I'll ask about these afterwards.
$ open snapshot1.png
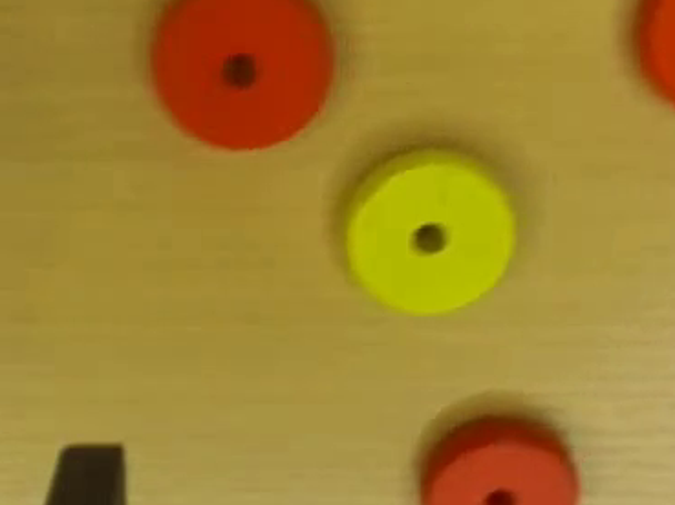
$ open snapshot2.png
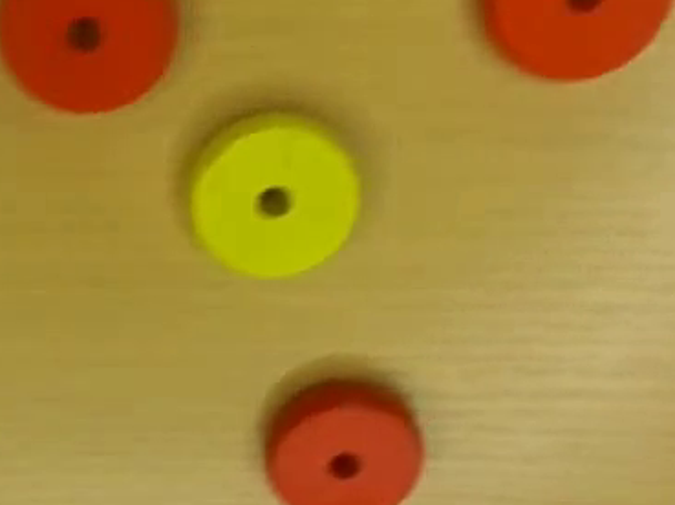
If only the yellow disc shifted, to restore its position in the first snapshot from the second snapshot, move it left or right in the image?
right

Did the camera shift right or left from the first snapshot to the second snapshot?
right

